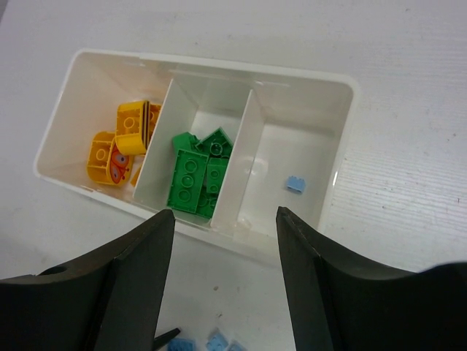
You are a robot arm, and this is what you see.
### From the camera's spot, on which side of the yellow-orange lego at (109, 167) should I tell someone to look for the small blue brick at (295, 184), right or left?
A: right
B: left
A: right

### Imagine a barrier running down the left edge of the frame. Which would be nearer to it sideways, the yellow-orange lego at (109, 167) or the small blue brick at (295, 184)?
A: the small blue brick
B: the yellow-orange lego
B: the yellow-orange lego

